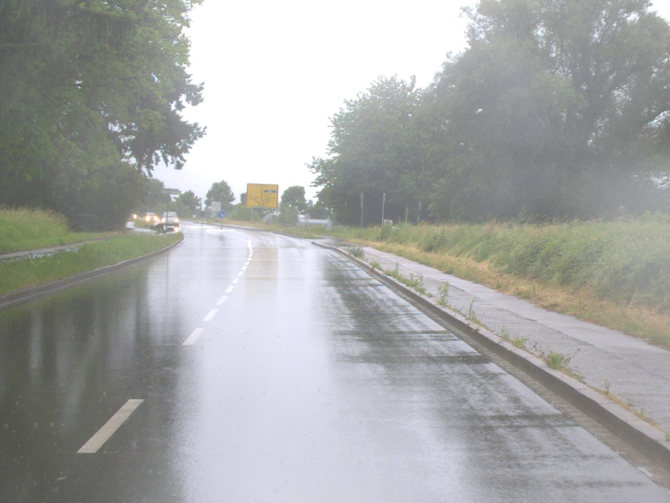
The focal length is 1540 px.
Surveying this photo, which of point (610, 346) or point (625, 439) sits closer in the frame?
point (625, 439)

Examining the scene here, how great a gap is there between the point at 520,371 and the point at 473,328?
5.62 meters

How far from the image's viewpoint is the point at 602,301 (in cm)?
2619

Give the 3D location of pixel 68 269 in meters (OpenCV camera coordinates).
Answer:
(-5.99, 0.41, 34.66)

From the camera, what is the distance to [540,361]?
16.0 meters

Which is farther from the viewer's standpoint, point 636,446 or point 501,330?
point 501,330

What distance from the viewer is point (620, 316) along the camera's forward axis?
2175 centimetres

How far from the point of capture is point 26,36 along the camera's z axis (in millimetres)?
30527

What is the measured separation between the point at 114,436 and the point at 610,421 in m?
3.76

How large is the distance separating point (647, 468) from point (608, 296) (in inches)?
651

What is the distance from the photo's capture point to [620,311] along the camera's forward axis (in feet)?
78.2

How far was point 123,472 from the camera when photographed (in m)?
9.40

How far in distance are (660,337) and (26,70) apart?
13.1 m

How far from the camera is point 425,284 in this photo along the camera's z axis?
3286 centimetres

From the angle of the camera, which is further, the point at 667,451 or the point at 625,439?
the point at 625,439

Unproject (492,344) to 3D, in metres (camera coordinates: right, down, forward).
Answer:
(1.97, 1.15, 19.15)

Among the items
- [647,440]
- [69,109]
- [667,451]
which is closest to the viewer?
[667,451]

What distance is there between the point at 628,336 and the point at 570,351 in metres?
2.71

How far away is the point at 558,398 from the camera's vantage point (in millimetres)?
13776

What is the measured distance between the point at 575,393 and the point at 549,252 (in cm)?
2208

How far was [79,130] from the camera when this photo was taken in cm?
4671

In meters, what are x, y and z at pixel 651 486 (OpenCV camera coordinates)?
(1.86, 1.37, 9.01)

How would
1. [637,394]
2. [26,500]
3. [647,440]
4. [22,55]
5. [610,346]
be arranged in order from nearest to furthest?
[26,500], [647,440], [637,394], [610,346], [22,55]
